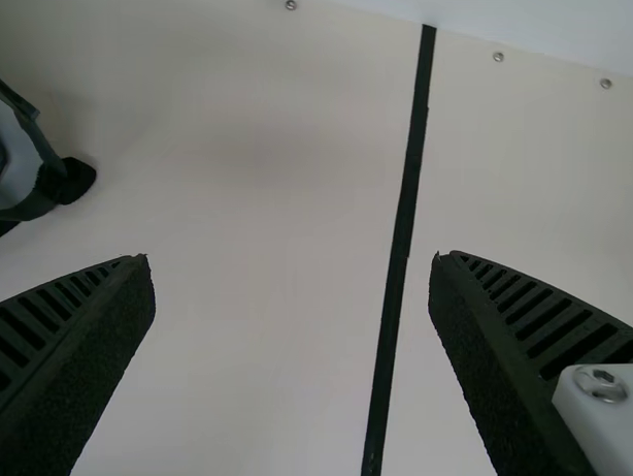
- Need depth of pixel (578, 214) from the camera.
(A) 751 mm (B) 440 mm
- (B)
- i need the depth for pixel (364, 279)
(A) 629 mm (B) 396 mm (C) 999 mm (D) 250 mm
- (B)
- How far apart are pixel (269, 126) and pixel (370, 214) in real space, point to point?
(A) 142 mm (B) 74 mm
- (A)
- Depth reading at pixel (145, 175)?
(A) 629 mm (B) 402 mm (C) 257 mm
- (B)
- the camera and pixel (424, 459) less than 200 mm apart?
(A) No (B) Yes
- (A)
